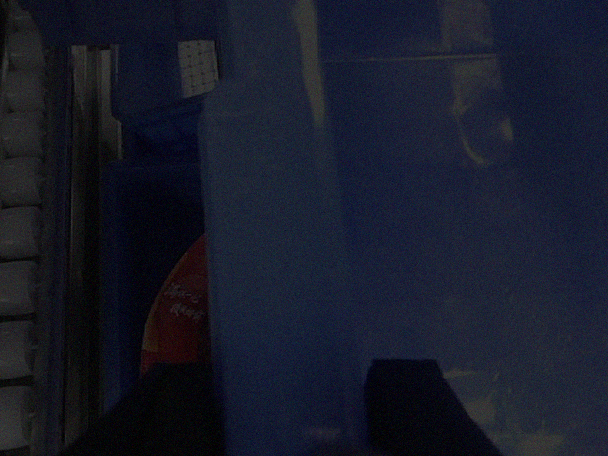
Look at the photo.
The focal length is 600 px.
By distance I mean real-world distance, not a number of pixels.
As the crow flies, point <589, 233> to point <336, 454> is 24.3cm.
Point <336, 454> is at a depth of 8.9cm.
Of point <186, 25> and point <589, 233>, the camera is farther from point <186, 25>.
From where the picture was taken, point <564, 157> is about 30.5cm away.
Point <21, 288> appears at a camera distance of 36.3cm.
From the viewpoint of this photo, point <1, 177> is 39.7cm away.
